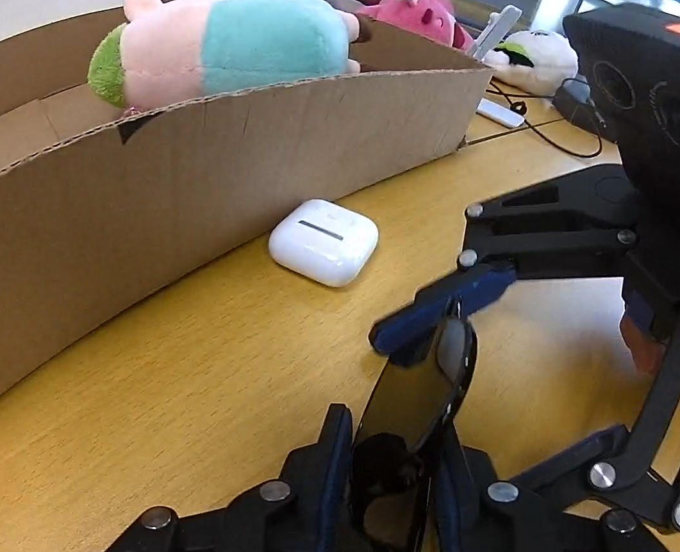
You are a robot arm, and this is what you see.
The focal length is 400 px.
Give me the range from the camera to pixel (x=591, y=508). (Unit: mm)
about 112 mm
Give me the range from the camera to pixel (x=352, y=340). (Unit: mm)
about 155 mm
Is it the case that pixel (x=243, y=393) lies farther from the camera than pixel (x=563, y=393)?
no
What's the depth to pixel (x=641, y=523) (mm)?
about 51 mm
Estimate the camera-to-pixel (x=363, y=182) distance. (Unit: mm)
about 228 mm
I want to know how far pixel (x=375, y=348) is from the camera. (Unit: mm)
about 149 mm
